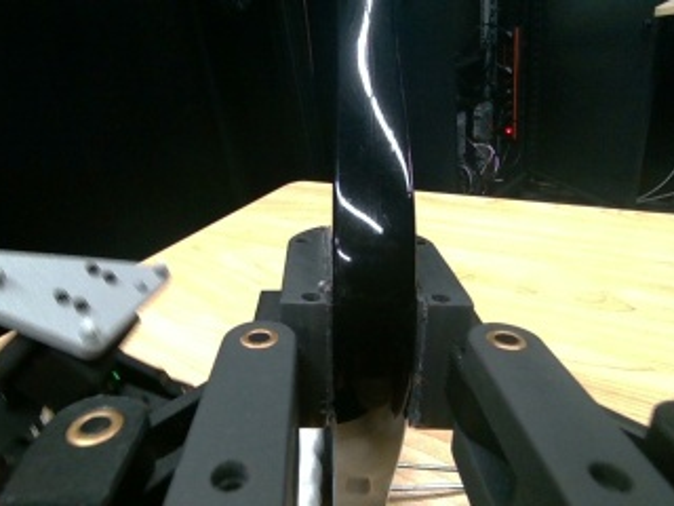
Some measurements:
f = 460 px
* **the spot at column 32, row 207 farther than the spot at column 116, row 334 by:** 79.9 centimeters
* **the spot at column 632, row 64 z-depth:** 133.9 centimeters
* **the spot at column 15, row 135 depth value:** 91.7 centimeters
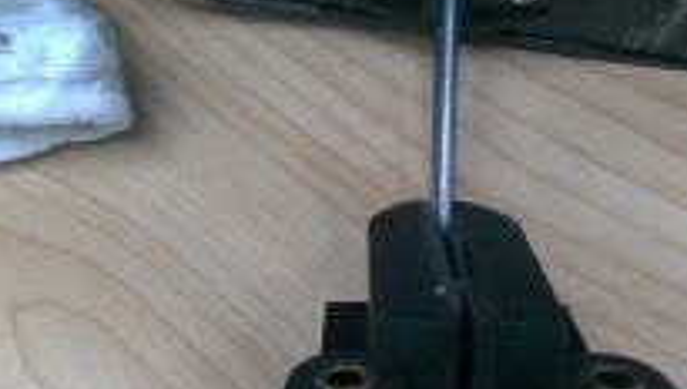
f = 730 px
* **the spot at column 333, row 283 farther than the spot at column 457, row 360 by:** 4.1 centimeters
* **the spot at column 661, row 78 z-depth:** 13.6 centimeters
* **the spot at column 283, row 55 depth value:** 14.3 centimeters
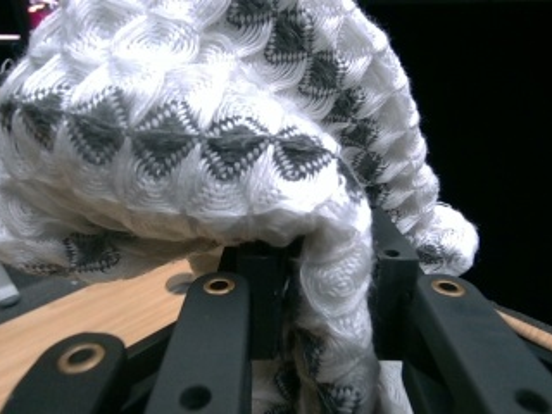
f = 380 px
* **the spot at column 80, row 149 z-depth:** 6.2 centimeters
* **the spot at column 173, row 219 depth value:** 6.5 centimeters
